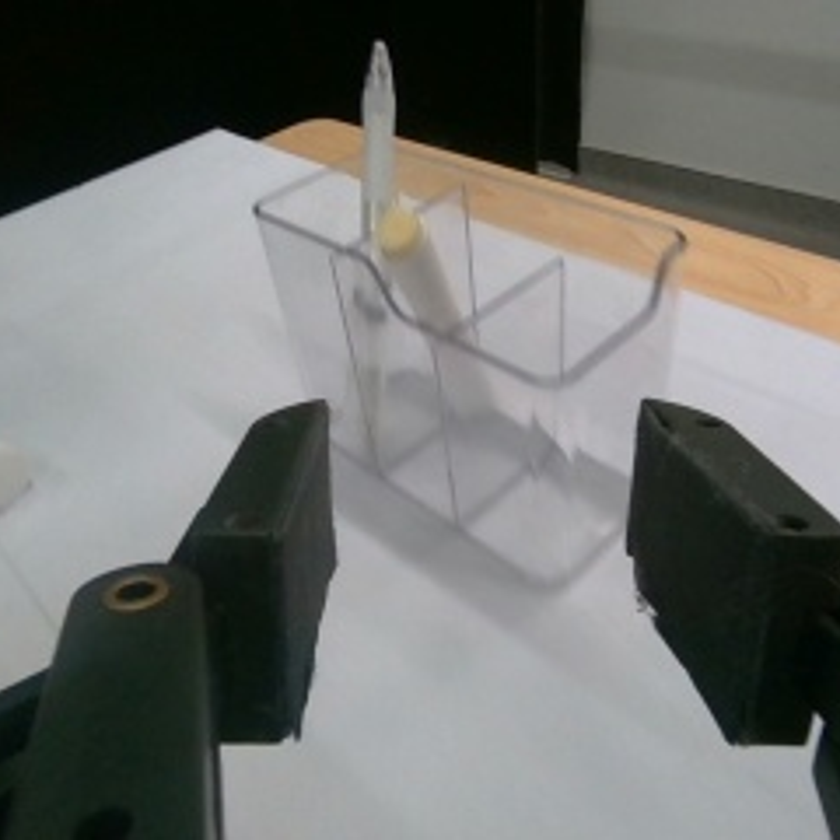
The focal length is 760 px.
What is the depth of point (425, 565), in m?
0.259
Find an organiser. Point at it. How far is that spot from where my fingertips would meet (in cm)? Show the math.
Where the fingertips would meet: at (475, 463), depth ≈ 11.2 cm
Organiser: at (481, 323), depth ≈ 22.3 cm
Forward = object depth - fingertip depth = 22.3 - 11.2 = 11.1 cm
Right of the fingertips ≈ 1.1 cm
Down from the fingertips ≈ -3.4 cm
Total distance = √(forward² + right² + down²) = √(11.1² + 1.1² + (-3.4)²) = 11.7 cm
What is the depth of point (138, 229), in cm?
48.6
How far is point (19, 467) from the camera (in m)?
0.303
